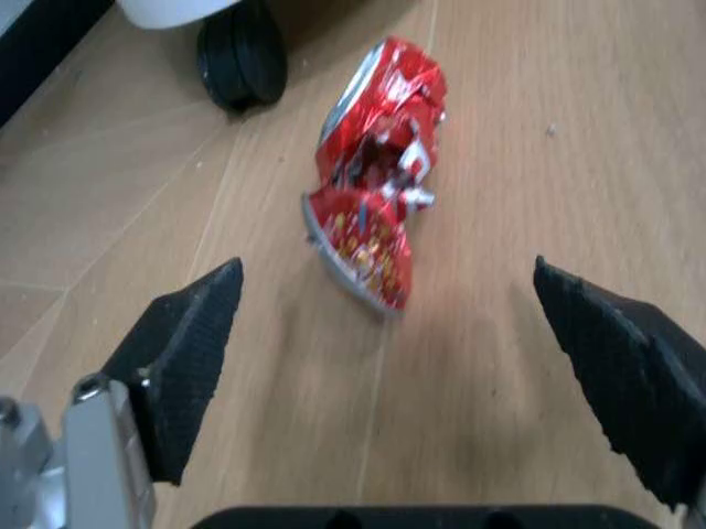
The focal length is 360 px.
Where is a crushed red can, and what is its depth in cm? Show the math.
Location: (376, 153)
Endpoints: (316, 156), (421, 183)
Apparent size = √((421 - 316)² + (183 - 156)²) = 108 px
Real size ≈ 5.4 cm
Depth = focal length · real size / apparent size = 360 · 5.4 / 108 = 18.0 cm
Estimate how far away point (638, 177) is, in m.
0.151
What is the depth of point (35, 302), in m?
0.321
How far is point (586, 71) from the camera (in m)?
0.179
